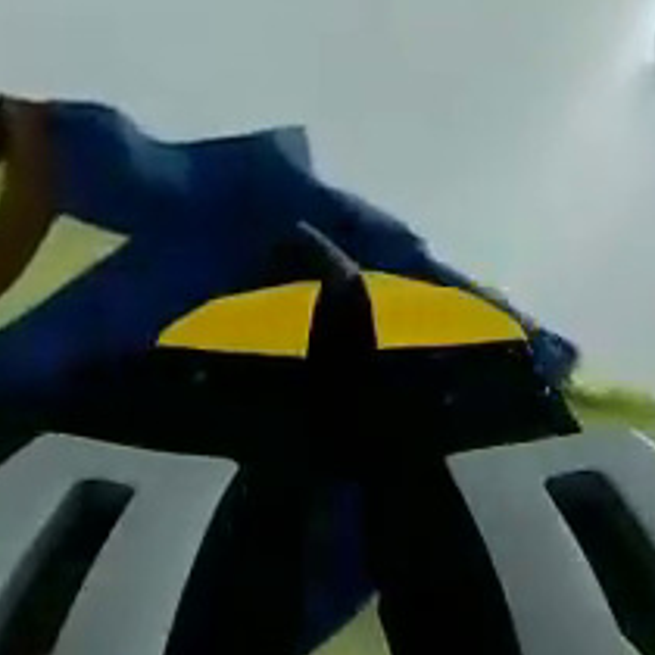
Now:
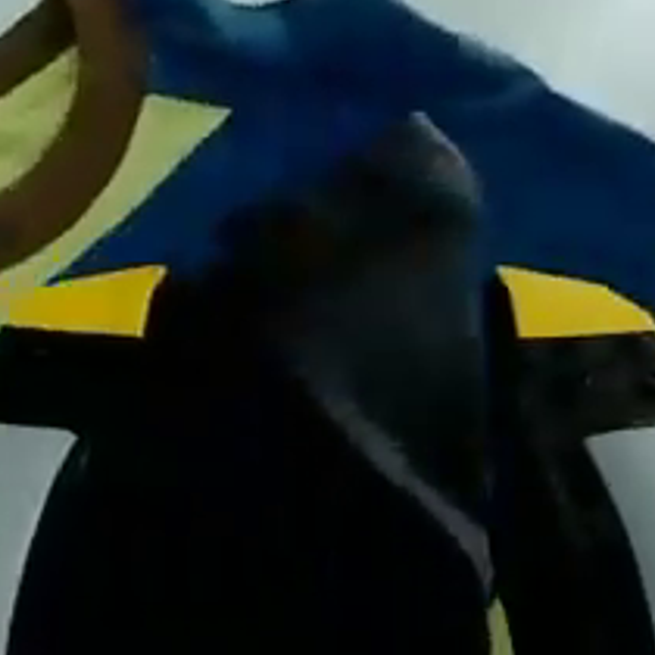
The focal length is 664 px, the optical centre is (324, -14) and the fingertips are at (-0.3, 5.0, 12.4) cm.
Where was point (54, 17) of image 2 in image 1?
out of view
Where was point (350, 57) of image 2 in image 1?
[241, 206]
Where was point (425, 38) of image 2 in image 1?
[314, 198]
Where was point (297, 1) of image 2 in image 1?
[206, 147]
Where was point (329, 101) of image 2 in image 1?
[216, 241]
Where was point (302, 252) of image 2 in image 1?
[151, 385]
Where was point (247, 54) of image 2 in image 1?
[153, 190]
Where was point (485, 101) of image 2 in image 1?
[363, 260]
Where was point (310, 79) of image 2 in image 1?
[203, 220]
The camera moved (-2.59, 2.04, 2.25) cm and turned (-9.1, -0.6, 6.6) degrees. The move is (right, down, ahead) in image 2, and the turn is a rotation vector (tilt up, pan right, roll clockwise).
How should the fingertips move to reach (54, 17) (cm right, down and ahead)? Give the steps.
Match in image 1: out of view, so can't triangulate
Estimated depth ≈ 19.3 cm
Right of the camera ≈ -8.3 cm
Down from the camera ≈ 1.0 cm
Offset = (right, down, depth) - fingertips = (-8.3, 1.0, 19.3) - (-0.3, 5.0, 12.4) = (-8.0, -4.0, 6.9) cm
Would the fingertips close on that exact spot? no
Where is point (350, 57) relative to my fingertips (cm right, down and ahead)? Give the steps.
Match in image 1: (241, 206)
Lens distortion: small
Corrected for the turn = (241, 206) rotated by (9.1, 0.6, -6.6) degrees = (270, 101)
Disparity in x = 270 - 350 = -80 px
Pixels from centre = 270 - 324 = -54 px
Depth = (focal length · move right - pixels from centre · move ahead) / disparity = (664 · (-2.59) - (-54) · 2.25) / (-80) = (-1719.76 - (-121.5)) / (-80) = -1598.26 / (-80) = 20.0 cm
Right of the camera = (x - centre x) · depth / focal length = (350 - 324) · 20.0 / 664 = 0.8 cm
Down from the camera = (y - centre y) · depth / focal length = (57 - (-14)) · 20.0 / 664 = 2.1 cm
Offset = (right, down, depth) - fingertips = (0.8, 2.1, 20.0) - (-0.3, 5.0, 12.4) = (1.1, -2.9, 7.6) cm
Would the fingertips close on that exact spot? no
